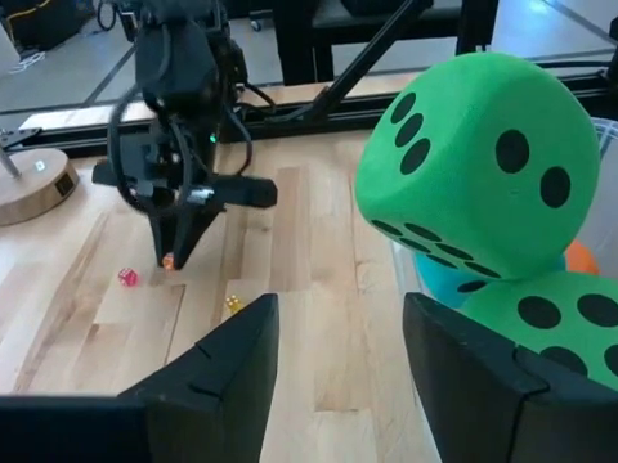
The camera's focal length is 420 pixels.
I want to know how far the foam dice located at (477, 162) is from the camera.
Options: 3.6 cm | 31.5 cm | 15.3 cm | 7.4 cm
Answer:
15.3 cm
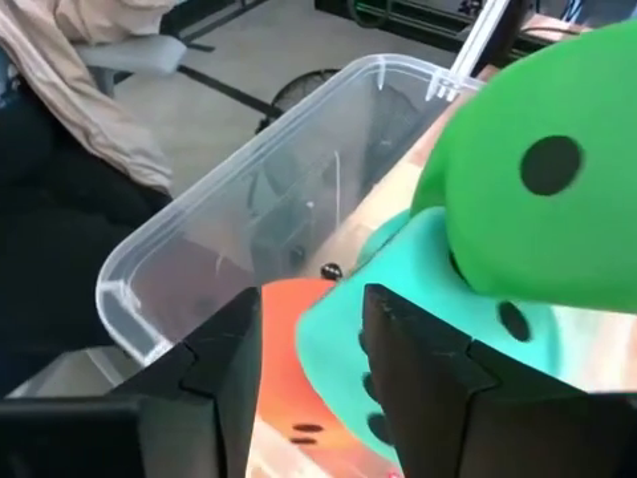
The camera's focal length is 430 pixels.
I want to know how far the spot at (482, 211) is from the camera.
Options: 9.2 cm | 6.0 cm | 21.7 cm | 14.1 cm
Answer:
14.1 cm
